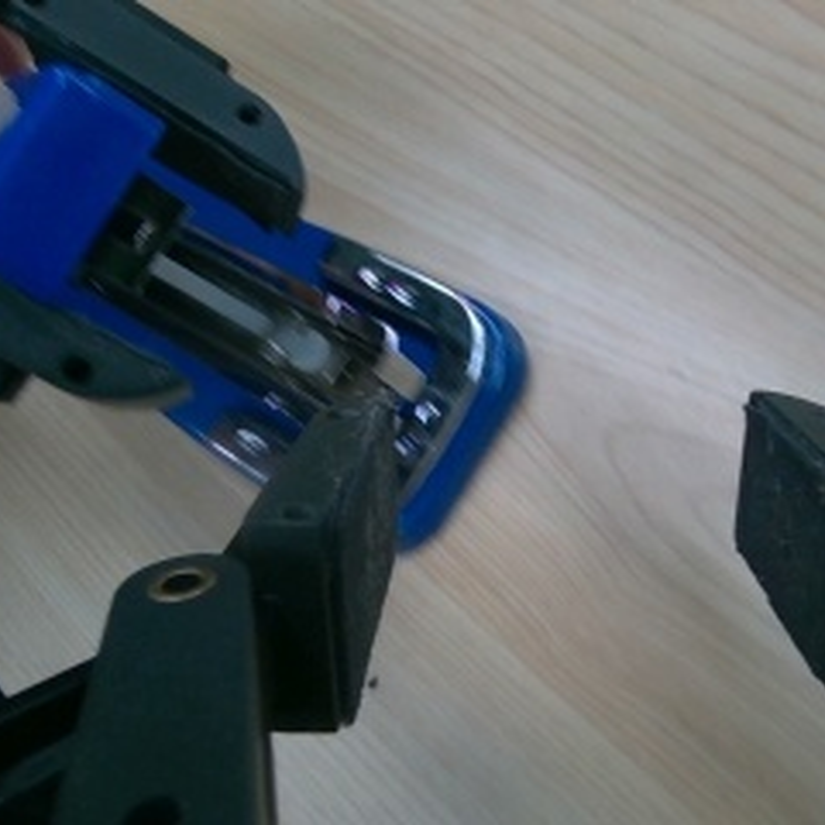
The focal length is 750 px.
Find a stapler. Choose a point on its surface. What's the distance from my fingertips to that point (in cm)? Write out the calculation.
Where the fingertips would meet: at (569, 455), depth ≈ 11.2 cm
Stapler: at (18, 297), depth ≈ 8.7 cm
Forward = object depth − fingertip depth = 8.7 − 11.2 = -2.5 cm
Right of the fingertips ≈ -6.7 cm
Down from the fingertips ≈ -2.0 cm
Straight-line distance = √(forward² + right² + down²) = √((-2.5)² + (-6.7)² + (-2.0)²) = 7.4 cm
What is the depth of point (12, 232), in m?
0.09
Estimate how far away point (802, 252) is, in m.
0.16
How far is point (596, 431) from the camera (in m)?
0.16
